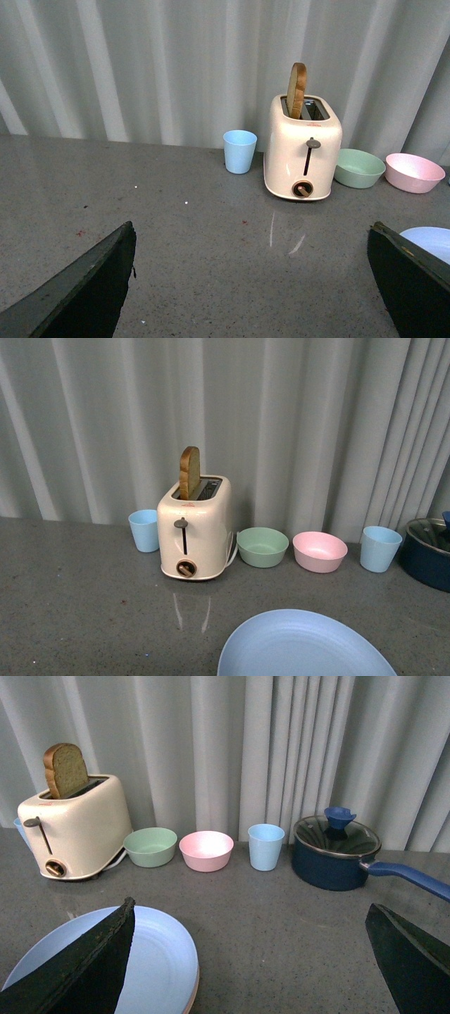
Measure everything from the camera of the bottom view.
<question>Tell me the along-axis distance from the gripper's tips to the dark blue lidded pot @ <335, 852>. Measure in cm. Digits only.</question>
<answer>35.4</answer>
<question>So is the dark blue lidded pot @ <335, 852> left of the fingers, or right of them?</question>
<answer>right</answer>
